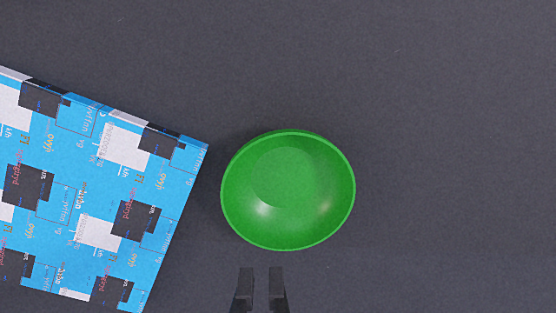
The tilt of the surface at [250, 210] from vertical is 50 deg.
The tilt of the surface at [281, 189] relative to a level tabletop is 0 deg.
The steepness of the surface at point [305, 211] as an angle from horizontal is 33 deg.
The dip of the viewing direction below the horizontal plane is 66 deg.
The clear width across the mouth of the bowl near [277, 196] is 9 cm.
